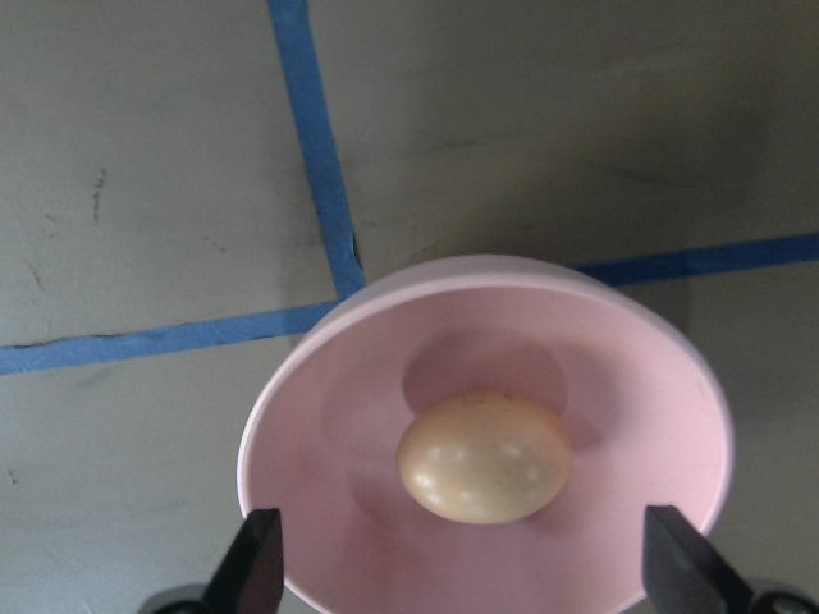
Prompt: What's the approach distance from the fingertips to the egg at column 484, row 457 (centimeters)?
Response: Around 2.4 centimeters.

